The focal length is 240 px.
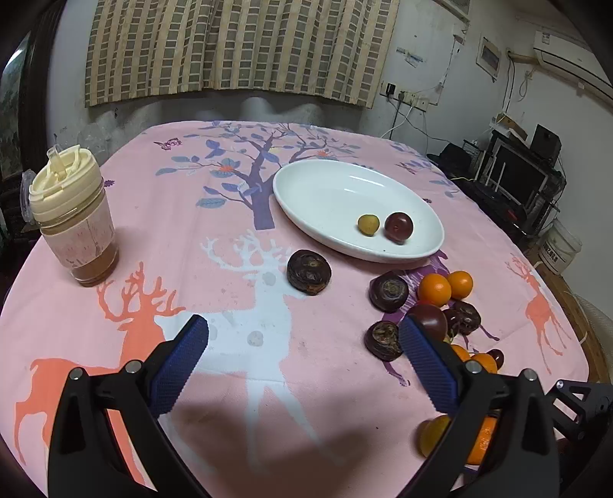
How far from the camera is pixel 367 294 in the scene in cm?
23.0

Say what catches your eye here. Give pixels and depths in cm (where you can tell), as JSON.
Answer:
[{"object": "cream lid", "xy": [67, 190]}, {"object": "wrinkled dark fruit", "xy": [308, 272], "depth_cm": 21.4}, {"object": "white plate", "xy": [326, 192], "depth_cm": 36.1}, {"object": "dark red plum", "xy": [399, 226], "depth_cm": 27.8}, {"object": "small yellow fruit", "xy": [368, 224], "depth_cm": 28.5}]

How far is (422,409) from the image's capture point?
0.468ft

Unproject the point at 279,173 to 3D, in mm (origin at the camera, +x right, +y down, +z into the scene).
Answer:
(-33, -112, 321)

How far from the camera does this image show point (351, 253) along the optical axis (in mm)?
237

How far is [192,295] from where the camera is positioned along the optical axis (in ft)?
0.62

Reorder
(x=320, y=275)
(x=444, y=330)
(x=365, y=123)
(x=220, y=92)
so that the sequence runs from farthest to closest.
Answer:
(x=365, y=123) > (x=220, y=92) > (x=320, y=275) > (x=444, y=330)

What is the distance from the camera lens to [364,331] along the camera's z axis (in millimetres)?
198

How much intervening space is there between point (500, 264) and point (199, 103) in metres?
1.22

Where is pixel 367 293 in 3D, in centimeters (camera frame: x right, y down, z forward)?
(6.5, 4.2, 23.1)

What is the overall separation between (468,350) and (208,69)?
112.9 cm

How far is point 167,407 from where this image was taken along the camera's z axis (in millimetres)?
60

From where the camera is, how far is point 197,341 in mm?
97

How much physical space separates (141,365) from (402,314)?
22.4 centimetres

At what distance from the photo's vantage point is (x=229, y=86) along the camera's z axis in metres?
0.74

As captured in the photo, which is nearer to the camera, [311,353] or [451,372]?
[451,372]

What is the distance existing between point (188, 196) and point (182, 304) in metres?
0.18

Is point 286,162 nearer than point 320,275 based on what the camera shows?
No
